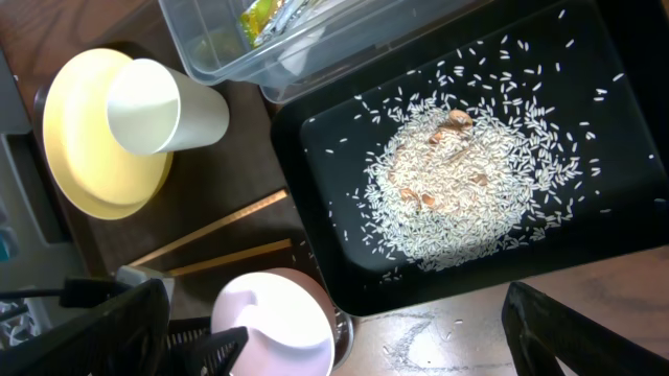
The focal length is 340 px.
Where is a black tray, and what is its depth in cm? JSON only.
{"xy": [619, 31], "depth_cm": 23.3}
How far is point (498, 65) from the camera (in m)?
0.26
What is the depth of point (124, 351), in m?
0.08
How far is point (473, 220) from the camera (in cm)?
27.7
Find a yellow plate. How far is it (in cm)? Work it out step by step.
Position in the image: (110, 179)
Edges: (68, 61), (132, 213)
Apparent span = √((132 - 68)² + (213 - 61)²) = 165 px
Physical span ≈ 18.1 cm
Distance from the camera = focal length × physical span / apparent span = 340 × 18.1 / 165 = 37.3 cm
